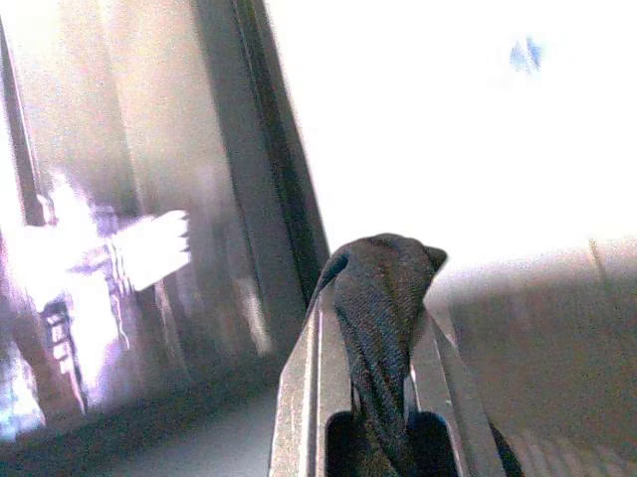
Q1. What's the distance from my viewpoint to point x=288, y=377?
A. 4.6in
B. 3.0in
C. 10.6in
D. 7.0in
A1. B

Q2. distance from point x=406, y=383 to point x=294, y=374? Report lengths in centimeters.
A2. 2.1cm

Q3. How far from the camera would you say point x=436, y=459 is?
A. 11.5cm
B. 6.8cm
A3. B

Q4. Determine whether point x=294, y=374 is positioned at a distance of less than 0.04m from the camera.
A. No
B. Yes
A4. A

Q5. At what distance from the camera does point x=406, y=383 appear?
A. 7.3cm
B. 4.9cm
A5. A

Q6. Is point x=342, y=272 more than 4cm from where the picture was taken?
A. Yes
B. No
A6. A

